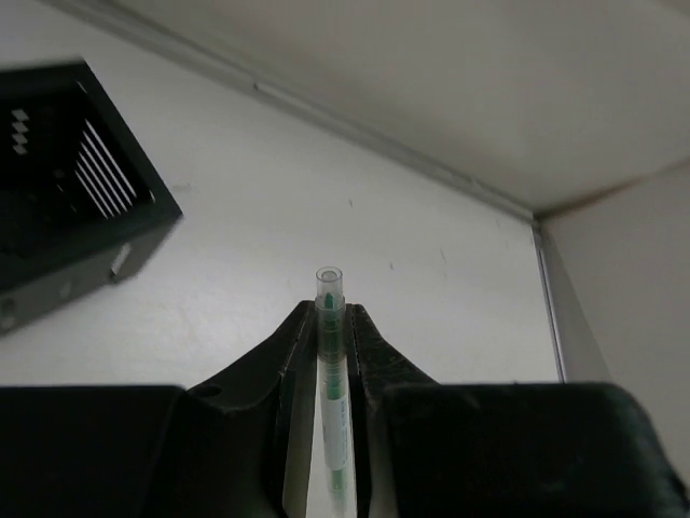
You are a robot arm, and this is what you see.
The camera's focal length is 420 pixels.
the spot at pixel (492, 271) distance from lens:
66.1 cm
nearest to cam (the spot at pixel (207, 493)|the spot at pixel (483, 180)):
The spot at pixel (207, 493)
3D distance between the spot at pixel (207, 493) and the spot at pixel (352, 139):
54.7 cm
nearer to lens (the spot at pixel (650, 339) / the spot at pixel (352, 139)):
The spot at pixel (352, 139)
the spot at pixel (650, 339)–the spot at pixel (569, 257) distance:
19.6 cm
the spot at pixel (569, 257) depth from viewpoint:
79.8 cm
spatial distance the spot at pixel (492, 271) to the spot at pixel (483, 180):
16.8 cm
sensor-to-spot at pixel (629, 134) distance:
60.1 cm
